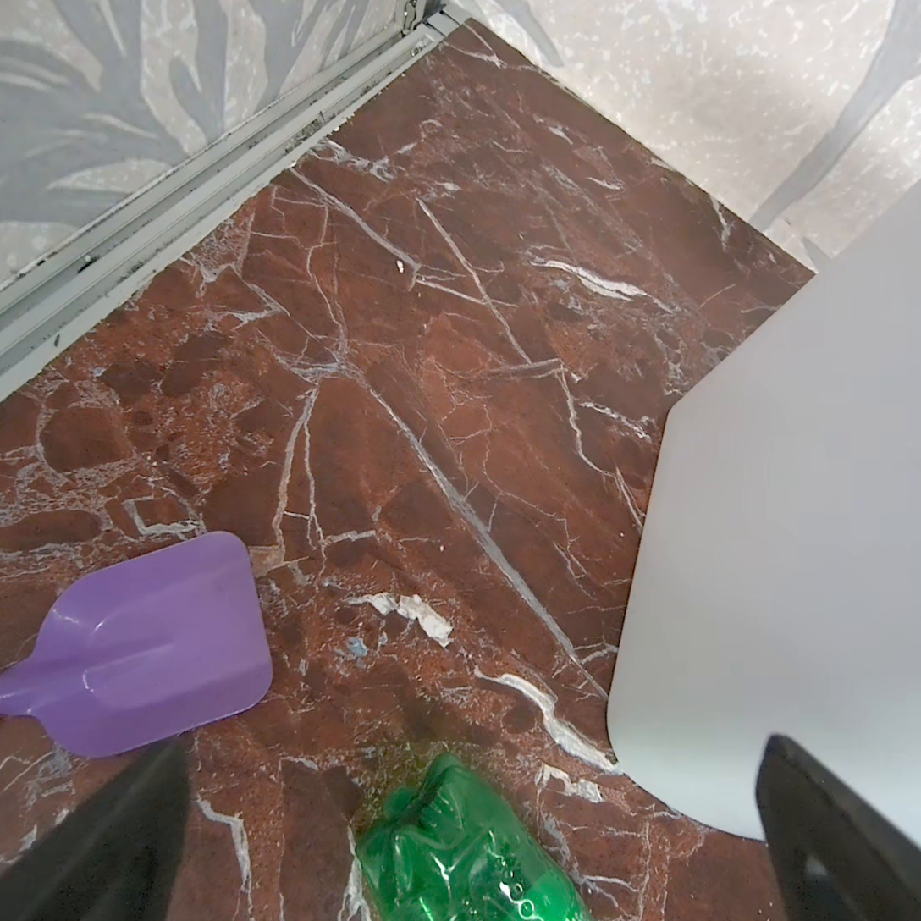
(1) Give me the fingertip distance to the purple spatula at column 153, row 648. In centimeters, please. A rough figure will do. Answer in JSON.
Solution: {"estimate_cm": 20}
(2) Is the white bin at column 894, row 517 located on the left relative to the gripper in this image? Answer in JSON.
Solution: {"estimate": false}
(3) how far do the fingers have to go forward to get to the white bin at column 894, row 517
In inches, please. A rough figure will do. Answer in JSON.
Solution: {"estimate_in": 4}
